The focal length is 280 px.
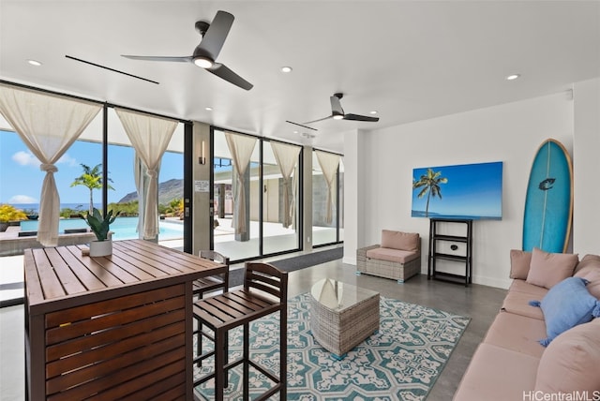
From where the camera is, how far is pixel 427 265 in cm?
501

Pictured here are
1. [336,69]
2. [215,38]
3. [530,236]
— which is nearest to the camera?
[215,38]

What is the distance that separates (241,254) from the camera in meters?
5.89

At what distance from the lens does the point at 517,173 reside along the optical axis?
409 centimetres

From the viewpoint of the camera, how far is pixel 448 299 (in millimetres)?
3736

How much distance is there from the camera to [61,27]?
90.7 inches

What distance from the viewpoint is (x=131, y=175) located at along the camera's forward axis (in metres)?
4.38

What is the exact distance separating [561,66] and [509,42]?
101 cm

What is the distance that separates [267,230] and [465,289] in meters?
4.05

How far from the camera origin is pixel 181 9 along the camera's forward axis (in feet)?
6.89

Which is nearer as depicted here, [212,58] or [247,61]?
[212,58]

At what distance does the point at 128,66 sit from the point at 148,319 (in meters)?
2.77

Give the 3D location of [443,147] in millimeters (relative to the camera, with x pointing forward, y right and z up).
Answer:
(4781, 2496, 919)

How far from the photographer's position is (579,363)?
1084 mm

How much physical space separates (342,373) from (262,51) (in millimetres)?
2943

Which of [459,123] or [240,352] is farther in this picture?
[459,123]

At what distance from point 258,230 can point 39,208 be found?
362cm

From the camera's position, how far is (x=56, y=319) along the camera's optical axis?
3.85 ft

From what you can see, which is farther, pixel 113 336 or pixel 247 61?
pixel 247 61

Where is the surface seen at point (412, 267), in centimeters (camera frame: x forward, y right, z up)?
(470, 191, -114)

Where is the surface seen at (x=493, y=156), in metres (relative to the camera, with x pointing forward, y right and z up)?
(4.28, 3.00, 0.68)

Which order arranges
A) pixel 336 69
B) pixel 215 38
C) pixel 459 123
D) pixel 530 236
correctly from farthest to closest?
pixel 459 123, pixel 530 236, pixel 336 69, pixel 215 38

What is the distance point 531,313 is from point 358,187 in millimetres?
3672
